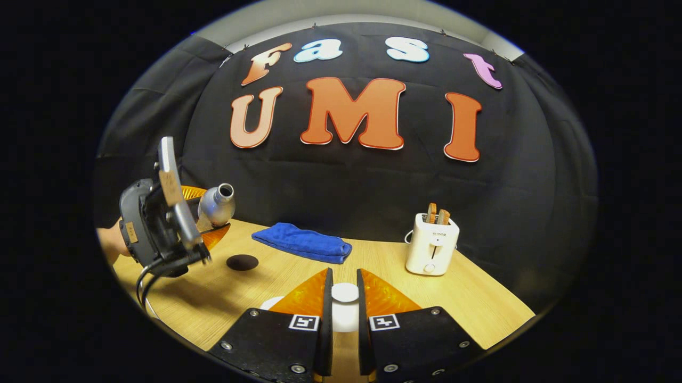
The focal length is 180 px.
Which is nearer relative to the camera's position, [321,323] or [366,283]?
[321,323]

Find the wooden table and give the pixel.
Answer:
(469,303)

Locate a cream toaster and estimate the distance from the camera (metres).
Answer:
(433, 245), 0.379 metres

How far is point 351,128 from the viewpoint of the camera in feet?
1.856

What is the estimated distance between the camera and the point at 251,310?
64 mm

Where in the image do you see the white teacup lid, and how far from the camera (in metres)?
[344, 296], 0.103 metres

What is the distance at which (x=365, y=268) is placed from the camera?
0.462 meters

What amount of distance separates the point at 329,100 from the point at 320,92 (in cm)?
6.0

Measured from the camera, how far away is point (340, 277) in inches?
16.12

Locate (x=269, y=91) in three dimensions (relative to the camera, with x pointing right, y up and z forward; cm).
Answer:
(-33.1, 54.2, 58.7)

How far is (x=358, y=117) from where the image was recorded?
54.8cm

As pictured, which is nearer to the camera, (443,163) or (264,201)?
(443,163)

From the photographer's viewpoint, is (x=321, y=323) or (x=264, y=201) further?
(x=264, y=201)

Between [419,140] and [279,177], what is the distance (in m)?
0.565

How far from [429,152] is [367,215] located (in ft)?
1.159

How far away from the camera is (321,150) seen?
0.612 meters

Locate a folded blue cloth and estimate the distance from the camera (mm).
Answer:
(303, 242), 560 mm

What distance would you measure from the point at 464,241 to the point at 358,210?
1.593ft

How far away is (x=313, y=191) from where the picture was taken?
658 mm

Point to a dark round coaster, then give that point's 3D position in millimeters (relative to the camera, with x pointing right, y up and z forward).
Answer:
(242, 262), at (-296, -225, 408)

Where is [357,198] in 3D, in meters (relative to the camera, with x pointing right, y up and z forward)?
(0.057, -0.010, 0.631)

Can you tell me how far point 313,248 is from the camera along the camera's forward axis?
1.697ft
